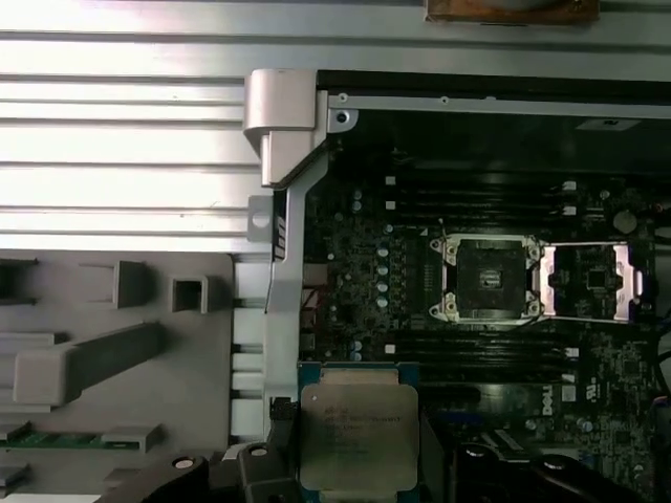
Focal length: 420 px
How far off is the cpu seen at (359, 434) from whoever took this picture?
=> The camera is 14.9 centimeters from the cpu seen at (359, 434).
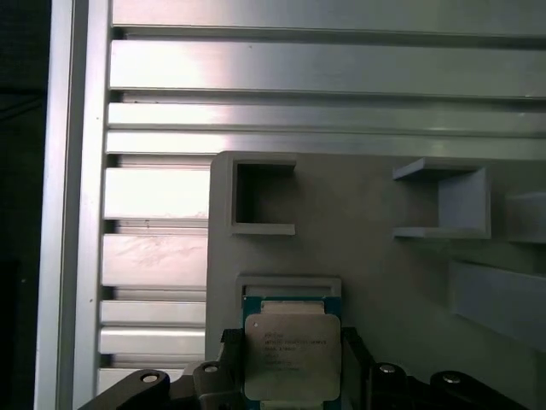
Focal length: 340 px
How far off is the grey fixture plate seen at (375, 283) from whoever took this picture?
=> The camera is 19.6 centimeters from the grey fixture plate seen at (375, 283).
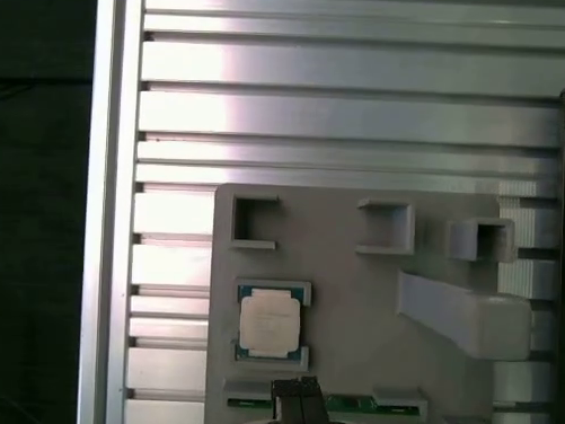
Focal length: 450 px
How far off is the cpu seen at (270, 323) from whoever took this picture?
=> The camera is 32.1 centimeters from the cpu seen at (270, 323).
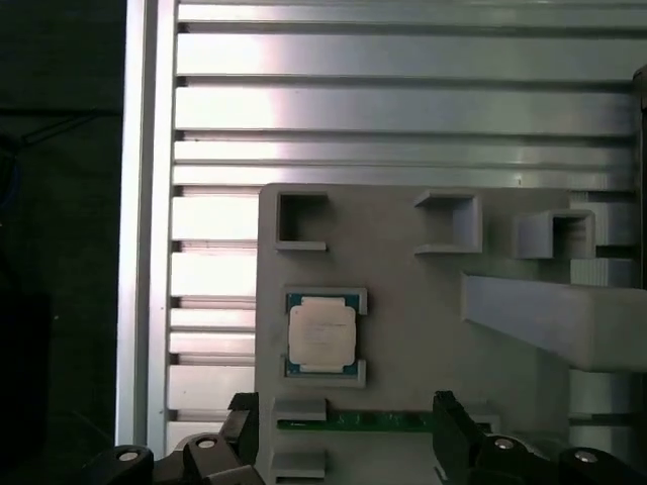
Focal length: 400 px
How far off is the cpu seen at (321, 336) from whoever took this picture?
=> The camera is 26.1 centimeters from the cpu seen at (321, 336).
